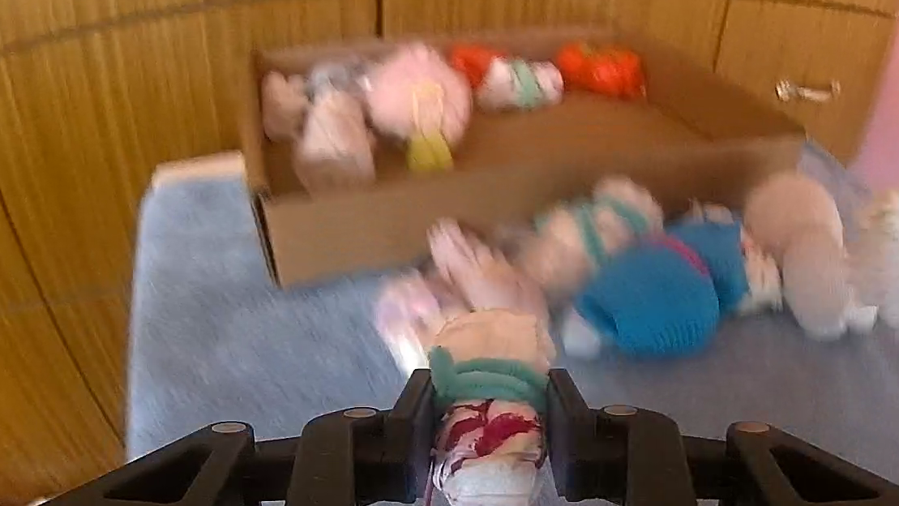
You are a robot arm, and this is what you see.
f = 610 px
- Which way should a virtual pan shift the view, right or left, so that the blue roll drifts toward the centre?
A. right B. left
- A. right
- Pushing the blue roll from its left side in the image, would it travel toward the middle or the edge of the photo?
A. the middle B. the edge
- B. the edge
